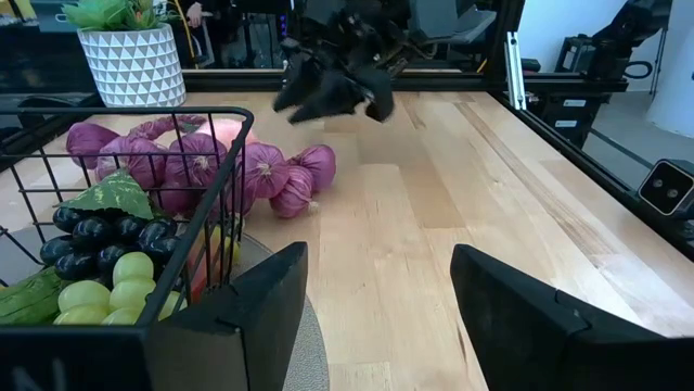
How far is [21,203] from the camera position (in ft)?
1.216

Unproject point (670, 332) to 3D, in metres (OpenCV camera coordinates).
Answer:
(0.224, 0.093, 0.243)

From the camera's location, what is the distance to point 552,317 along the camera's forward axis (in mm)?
63

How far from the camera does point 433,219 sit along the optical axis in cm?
35.0

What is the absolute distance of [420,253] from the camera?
1.017 ft

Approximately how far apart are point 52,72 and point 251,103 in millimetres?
2542

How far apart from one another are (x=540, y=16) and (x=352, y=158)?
376.3cm

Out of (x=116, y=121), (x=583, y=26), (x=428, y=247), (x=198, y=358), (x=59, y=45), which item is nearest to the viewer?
(x=198, y=358)

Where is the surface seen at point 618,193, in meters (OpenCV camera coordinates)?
(0.296, -0.006, 0.383)

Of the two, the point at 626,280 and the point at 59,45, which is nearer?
the point at 626,280

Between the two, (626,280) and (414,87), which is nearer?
(626,280)

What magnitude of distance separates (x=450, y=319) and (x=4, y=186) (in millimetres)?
499

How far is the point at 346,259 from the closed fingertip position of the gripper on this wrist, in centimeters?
19.6

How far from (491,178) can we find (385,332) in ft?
0.847

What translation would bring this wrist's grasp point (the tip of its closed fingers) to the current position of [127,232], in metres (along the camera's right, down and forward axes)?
(-0.153, 0.002, 0.114)

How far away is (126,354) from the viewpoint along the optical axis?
0.113ft

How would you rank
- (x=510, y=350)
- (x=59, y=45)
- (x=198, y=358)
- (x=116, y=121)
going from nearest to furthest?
(x=198, y=358)
(x=510, y=350)
(x=116, y=121)
(x=59, y=45)

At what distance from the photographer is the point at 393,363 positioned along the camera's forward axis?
0.731 ft

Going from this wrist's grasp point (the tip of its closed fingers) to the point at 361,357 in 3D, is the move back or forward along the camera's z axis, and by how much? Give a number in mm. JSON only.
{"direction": "forward", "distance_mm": 117}

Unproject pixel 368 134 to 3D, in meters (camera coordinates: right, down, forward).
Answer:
(0.027, -0.098, 0.529)

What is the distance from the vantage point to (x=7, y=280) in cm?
27.3

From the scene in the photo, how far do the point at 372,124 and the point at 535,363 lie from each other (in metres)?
0.519

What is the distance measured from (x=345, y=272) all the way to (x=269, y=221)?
0.335 ft

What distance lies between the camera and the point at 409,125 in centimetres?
56.0

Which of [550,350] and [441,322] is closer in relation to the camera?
[550,350]

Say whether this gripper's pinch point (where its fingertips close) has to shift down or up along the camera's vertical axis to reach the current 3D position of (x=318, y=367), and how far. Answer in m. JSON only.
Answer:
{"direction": "down", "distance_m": 0.086}

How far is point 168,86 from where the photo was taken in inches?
23.47
